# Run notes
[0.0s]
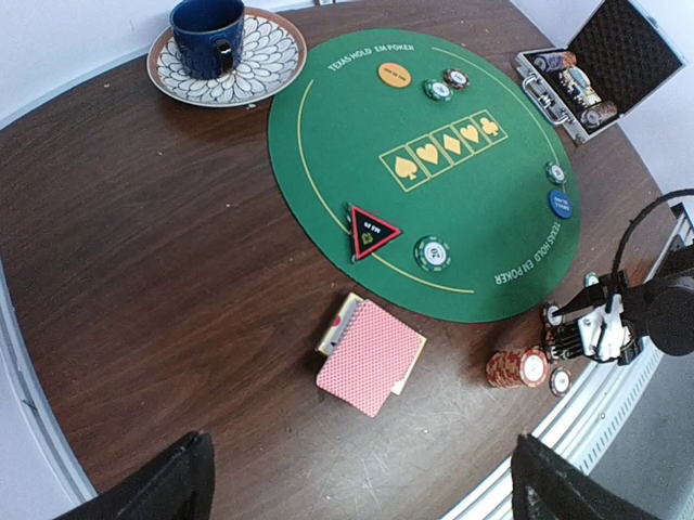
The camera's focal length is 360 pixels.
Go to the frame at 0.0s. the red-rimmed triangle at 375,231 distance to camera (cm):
38.9
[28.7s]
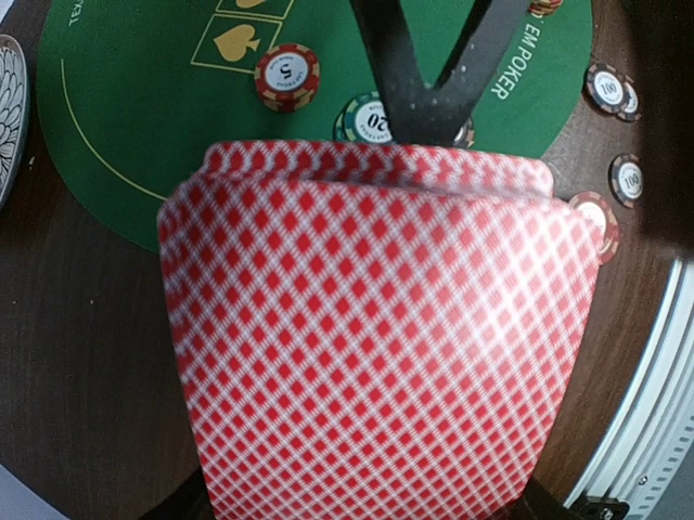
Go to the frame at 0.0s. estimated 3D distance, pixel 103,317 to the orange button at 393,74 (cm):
48.6
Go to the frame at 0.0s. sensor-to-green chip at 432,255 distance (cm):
40.3
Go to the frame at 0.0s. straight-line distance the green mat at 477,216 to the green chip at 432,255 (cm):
9.5
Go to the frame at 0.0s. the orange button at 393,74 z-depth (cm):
47.9
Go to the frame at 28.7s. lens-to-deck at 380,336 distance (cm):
4.9
